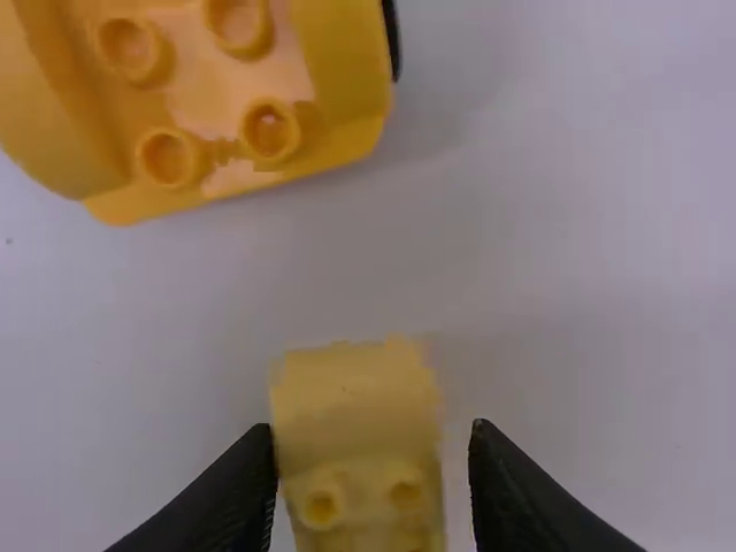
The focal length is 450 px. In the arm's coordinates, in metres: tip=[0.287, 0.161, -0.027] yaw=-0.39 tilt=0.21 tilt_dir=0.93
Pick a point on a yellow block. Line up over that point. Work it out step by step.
Yellow block: at (359, 415)
Where the gripper would land: (372, 446)
Offset right in the picture ≈ -0.003 m
Offset up in the picture ≈ 0.014 m
Picture right, in the arm's axes = (cos(yaw), sin(yaw)) = (cos(-0.39), sin(-0.39)) = (0.925, -0.380)
Picture up, in the arm's axes = (-sin(yaw), cos(yaw)) = (0.380, 0.925)
Move = offset right * picture right + offset up * picture up = -0.003 * (0.925, -0.380) + 0.014 * (0.380, 0.925) = (0.003, 0.014) m
Goal = tip + move = (0.287, 0.161) + (0.003, 0.014) = (0.290, 0.175) m
Length of the move = sqrt(0.003^2 + 0.014^2) = 0.014 m
Lined up before moving (within 0.02 m)? 0.014 < 0.02, so yes
